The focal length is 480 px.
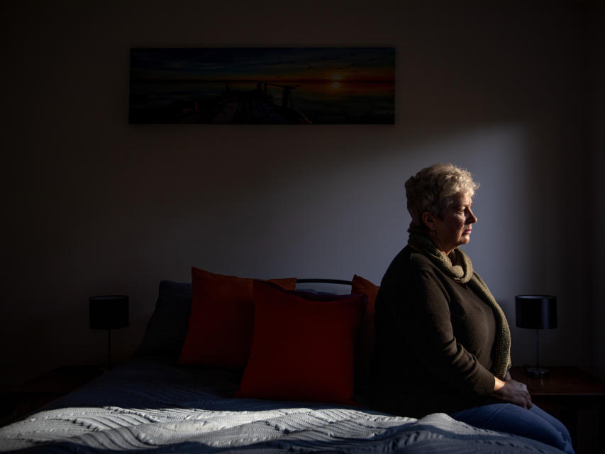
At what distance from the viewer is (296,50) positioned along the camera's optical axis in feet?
10.1

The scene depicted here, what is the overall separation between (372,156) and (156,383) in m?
1.85

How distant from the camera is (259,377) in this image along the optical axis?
1967 millimetres

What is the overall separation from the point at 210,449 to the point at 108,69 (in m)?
2.64

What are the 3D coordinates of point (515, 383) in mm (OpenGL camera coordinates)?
(832, -609, -1852)

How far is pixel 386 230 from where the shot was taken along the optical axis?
120 inches

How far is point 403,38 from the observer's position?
3.08m

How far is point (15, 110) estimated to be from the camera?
3.11m

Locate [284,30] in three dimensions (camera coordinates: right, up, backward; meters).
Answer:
(-0.12, 1.27, -3.09)

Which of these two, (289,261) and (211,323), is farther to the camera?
(289,261)

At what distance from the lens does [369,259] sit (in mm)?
3038

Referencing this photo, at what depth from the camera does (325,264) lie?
305cm

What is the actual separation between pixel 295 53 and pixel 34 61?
5.56 feet

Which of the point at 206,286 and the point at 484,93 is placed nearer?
the point at 206,286

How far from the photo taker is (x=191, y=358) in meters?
2.35

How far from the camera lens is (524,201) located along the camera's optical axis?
3.02m

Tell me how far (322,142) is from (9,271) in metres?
2.17

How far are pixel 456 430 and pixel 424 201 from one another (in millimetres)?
868

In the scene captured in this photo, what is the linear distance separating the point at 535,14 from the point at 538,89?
0.49 m

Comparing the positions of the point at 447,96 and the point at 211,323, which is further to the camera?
the point at 447,96

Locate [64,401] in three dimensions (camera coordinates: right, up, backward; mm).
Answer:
(-911, -671, -1838)
